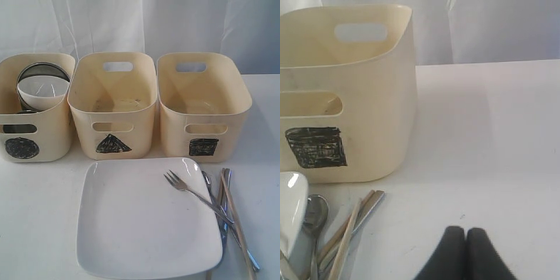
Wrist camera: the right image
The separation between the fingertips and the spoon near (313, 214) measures 27.4 centimeters.
